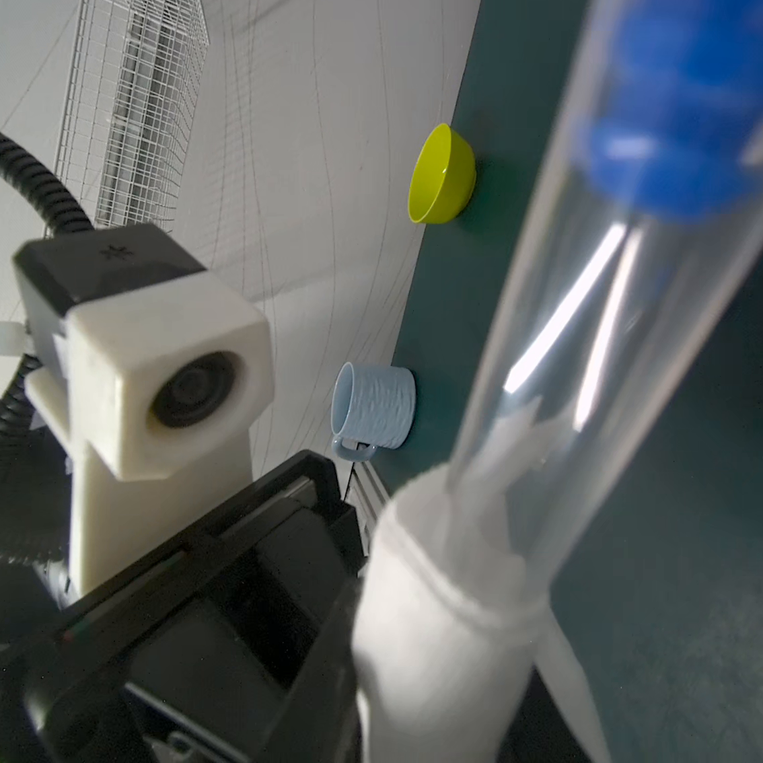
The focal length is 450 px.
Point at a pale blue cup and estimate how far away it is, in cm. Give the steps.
Pixel: (373, 402)
Opposite edges: (368, 459), (376, 365)
Span in the image = sqrt((376 - 368)^2 + (459 - 365)^2) = 94 px
Actual span ≈ 11.6 cm
Depth = focal length * actual span / span in the image = 450 * 11.6 / 94 = 55.5 cm
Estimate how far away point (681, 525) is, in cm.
24.3
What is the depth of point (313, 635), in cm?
9.9
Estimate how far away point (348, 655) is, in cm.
7.4
